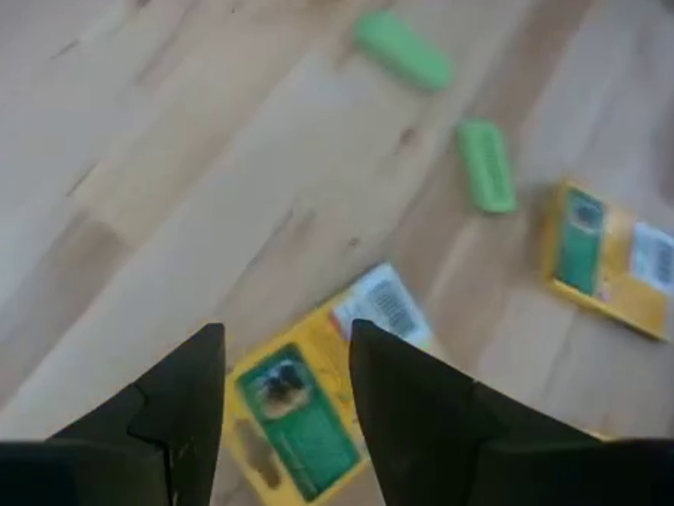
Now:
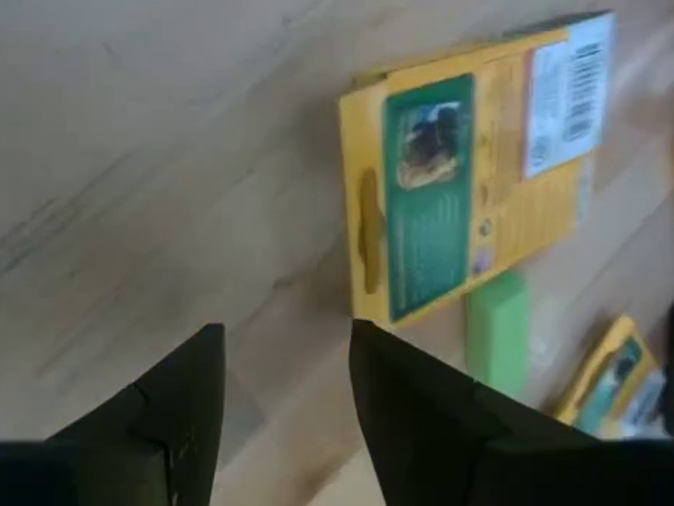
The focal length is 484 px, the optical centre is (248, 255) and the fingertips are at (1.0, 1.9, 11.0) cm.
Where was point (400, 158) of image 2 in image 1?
[262, 403]
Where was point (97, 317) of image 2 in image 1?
out of view
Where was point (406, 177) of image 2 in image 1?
[272, 411]
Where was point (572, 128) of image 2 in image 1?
[404, 329]
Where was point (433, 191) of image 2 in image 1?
[297, 412]
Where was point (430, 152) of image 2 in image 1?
[283, 392]
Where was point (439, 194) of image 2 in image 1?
[303, 412]
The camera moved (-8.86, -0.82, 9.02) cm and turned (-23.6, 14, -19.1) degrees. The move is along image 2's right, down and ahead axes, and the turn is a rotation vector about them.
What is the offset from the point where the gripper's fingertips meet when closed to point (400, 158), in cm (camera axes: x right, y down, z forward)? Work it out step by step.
In image 1: (262, 403)
Lens distortion: small
With the camera's turn undone = (262, 403) rotated by (23.6, -14, 19.1) degrees = (128, 179)
Shift in x = 128 − 400 = -272 px
Pixels from centre = 128 − 248 = -120 px
Depth = (focal length × move right − pixels from centre × move ahead) ÷ shift = (484 × (-8.86) − (-120) × 9.02) ÷ (-272) = (-4288.24 − (-1082.4)) ÷ (-272) = -3205.84 ÷ (-272) = 11.8 cm
Right of the camera = (x − centre x) × depth ÷ focal length = (400 − 248) × 11.8 ÷ 484 = 3.7 cm
Down from the camera = (y − centre y) × depth ÷ focal length = (158 − 255) × 11.8 ÷ 484 = -2.4 cm
From the fingertips = (right, down, depth) − fingertips = (3.7, -2.4, 11.8) − (1.0, 1.9, 11.0) = (2.7, -4.3, 0.8) cm
Is that point where the fingertips would close? no
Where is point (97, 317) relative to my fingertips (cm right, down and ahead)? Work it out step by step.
In image 1: out of view, so can't triangulate
Estimated depth ≈ 10.1 cm
Right of the camera = (x − centre x) × depth ÷ focal length = (97 − 248) × 10.1 ÷ 484 = -3.2 cm
Down from the camera = (y − centre y) × depth ÷ focal length = (317 − 255) × 10.1 ÷ 484 = 1.3 cm
From the fingertips = (right, down, depth) − fingertips = (-3.2, 1.3, 10.1) − (1.0, 1.9, 11.0) = (-4.2, -0.6, -0.9) cm
Is that point where the fingertips would close? maybe
